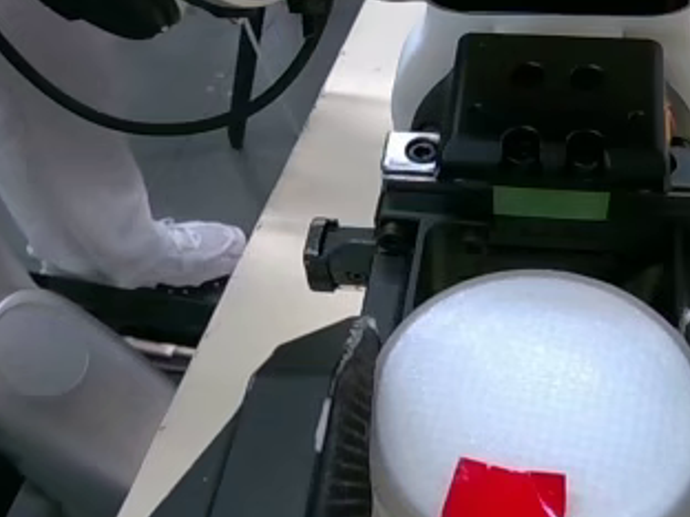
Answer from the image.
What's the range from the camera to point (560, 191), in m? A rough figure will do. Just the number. 0.13
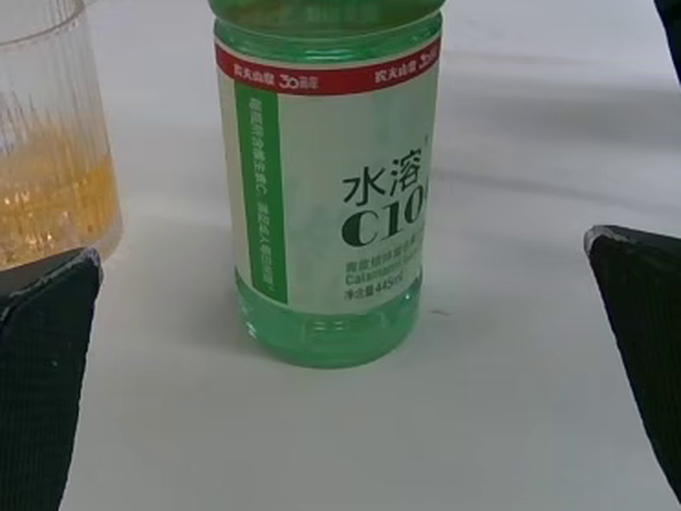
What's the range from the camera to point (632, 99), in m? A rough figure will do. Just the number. 0.38
